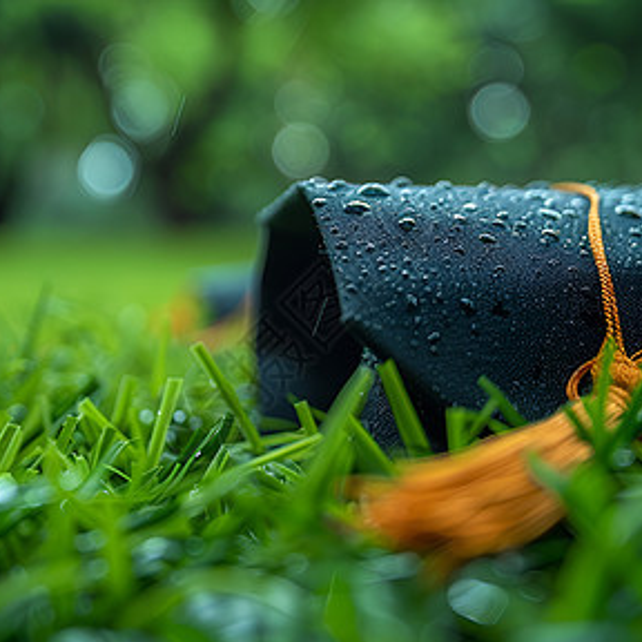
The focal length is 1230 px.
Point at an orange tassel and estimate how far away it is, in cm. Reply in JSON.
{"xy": [498, 464], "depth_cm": 27.9}
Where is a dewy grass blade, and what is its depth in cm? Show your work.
Location: (333, 444)
Edge pixels: (306, 520), (364, 368)
Span in the image = sqrt((364 - 306)^2 + (520 - 368)^2) = 163 px
True span ≈ 3.9 cm
Depth = focal length * true span / span in the image = 1230 * 3.9 / 163 = 29.4 cm
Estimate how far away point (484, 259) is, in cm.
36.2
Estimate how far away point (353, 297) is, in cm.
34.0
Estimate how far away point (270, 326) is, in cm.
43.9
